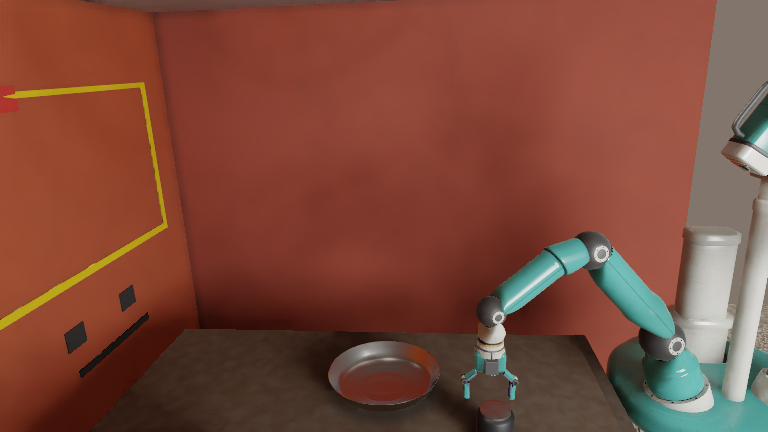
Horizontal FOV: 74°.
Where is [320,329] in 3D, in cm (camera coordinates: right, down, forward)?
(-34.6, 61.9, 280.8)

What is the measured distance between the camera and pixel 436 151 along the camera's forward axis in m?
2.468

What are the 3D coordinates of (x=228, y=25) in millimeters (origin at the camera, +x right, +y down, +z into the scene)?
(-723, -885, 2395)

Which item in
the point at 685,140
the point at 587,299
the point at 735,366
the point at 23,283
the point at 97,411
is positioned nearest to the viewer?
the point at 735,366

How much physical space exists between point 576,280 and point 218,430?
1882mm

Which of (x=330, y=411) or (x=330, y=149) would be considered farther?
(x=330, y=149)

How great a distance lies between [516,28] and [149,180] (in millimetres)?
1801

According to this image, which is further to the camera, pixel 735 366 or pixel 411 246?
pixel 411 246

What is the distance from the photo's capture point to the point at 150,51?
94.46 inches

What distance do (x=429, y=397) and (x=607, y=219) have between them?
1.486 m

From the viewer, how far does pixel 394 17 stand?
7.591 ft

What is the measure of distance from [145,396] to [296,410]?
46.2 cm

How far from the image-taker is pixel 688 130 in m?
2.328

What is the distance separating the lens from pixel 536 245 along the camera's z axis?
255.3cm

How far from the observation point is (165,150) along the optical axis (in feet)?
8.289

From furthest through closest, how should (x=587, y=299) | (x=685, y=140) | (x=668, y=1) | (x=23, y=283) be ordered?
(x=587, y=299), (x=685, y=140), (x=668, y=1), (x=23, y=283)

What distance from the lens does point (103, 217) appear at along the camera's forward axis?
2.055 meters

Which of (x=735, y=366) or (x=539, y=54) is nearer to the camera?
(x=735, y=366)

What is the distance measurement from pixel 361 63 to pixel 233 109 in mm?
666

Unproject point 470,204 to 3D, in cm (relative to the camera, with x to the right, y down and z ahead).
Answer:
(42.4, -5.6, 252.6)

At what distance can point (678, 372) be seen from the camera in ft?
4.252

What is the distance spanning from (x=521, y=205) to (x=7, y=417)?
2.153 metres

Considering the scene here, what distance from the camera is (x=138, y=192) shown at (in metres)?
2.296
